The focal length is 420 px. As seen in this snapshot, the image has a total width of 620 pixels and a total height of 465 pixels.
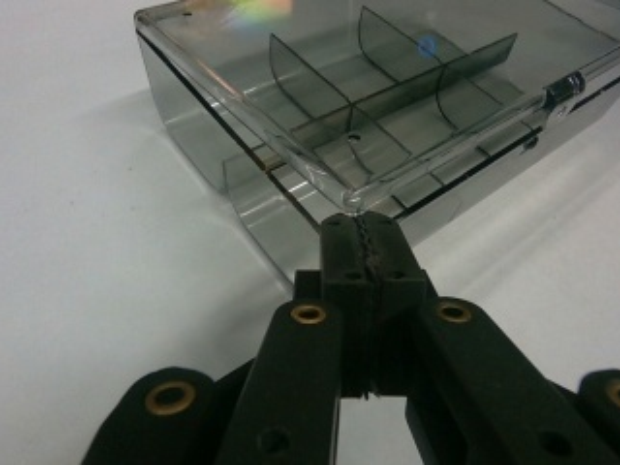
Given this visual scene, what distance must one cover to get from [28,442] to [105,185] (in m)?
0.094

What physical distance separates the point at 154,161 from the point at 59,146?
0.134ft

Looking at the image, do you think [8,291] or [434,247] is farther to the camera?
[434,247]

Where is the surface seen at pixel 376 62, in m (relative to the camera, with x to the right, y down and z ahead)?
(0.037, -0.094, 0.231)

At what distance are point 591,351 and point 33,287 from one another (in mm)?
196

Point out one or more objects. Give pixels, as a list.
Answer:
- lid (390, 88)

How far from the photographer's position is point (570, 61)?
8.11 inches

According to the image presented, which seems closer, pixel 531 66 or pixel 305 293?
pixel 305 293

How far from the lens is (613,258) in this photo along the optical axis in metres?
0.174

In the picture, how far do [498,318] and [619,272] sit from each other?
0.063 meters

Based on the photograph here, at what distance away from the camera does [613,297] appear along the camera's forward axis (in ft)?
0.534

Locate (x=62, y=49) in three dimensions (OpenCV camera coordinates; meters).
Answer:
(-0.127, -0.094, 0.217)

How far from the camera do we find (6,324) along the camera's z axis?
0.134 metres

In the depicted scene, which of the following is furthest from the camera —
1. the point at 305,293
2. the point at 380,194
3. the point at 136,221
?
the point at 136,221

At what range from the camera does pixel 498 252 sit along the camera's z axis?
16.9 cm

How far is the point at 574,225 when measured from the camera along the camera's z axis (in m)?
0.182

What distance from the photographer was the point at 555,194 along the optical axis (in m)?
0.192

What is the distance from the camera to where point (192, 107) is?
0.154 metres
